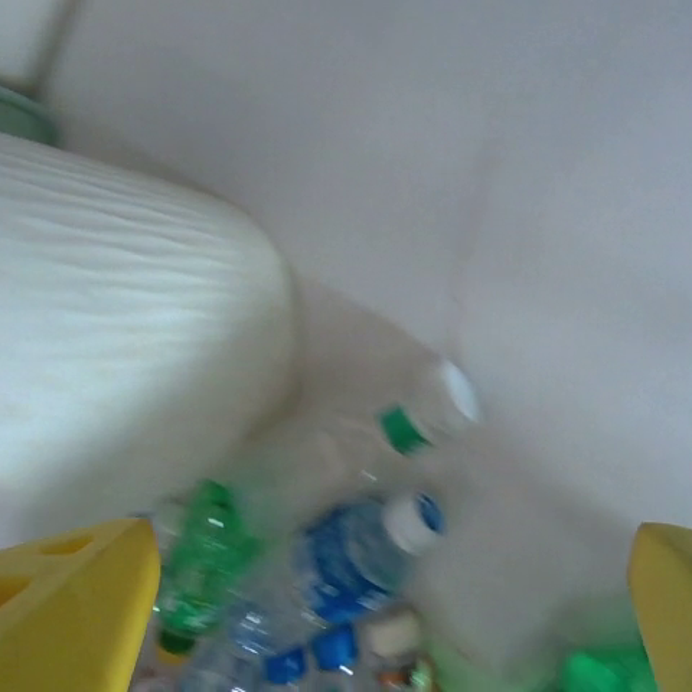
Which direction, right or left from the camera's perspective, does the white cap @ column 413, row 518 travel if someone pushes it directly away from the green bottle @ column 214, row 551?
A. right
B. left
A. right

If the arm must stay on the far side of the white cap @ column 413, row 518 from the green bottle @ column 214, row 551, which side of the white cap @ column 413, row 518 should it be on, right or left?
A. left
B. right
B. right

